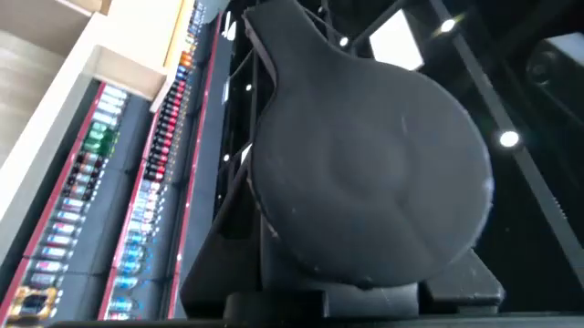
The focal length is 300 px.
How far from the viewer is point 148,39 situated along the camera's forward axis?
0.926m

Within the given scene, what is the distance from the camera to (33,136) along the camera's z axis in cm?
42.1

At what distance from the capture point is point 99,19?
0.620 meters

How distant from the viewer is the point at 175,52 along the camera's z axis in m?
0.816

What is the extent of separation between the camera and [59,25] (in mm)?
638

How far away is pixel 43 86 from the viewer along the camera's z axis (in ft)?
2.103

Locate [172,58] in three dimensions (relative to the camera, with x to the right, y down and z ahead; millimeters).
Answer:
(-328, -286, 817)

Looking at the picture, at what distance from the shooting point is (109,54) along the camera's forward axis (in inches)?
29.00

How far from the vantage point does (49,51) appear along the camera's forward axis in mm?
683

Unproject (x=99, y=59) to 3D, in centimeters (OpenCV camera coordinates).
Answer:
(-48.1, -25.9, 74.2)

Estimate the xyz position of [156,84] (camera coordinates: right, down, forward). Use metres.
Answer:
(-0.378, -0.219, 0.833)

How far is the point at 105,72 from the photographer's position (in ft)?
2.533
